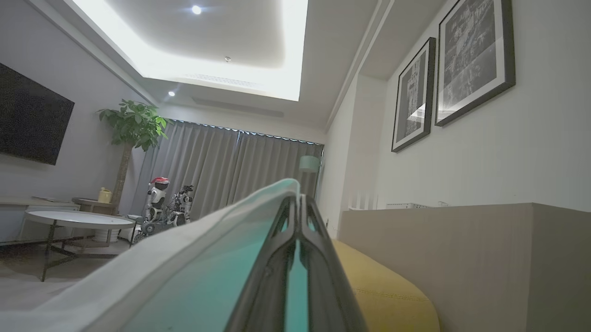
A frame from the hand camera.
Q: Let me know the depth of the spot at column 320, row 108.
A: Around 334.9 centimeters.
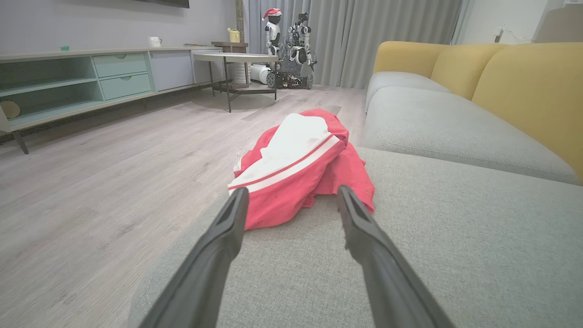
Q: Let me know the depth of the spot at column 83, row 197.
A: Around 88.8 centimeters.
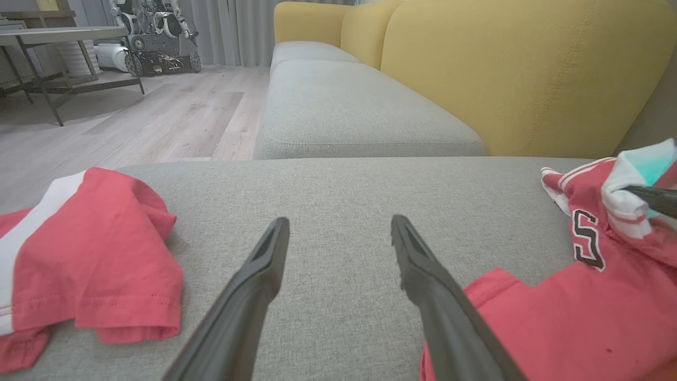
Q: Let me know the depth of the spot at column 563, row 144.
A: Around 57.3 centimeters.
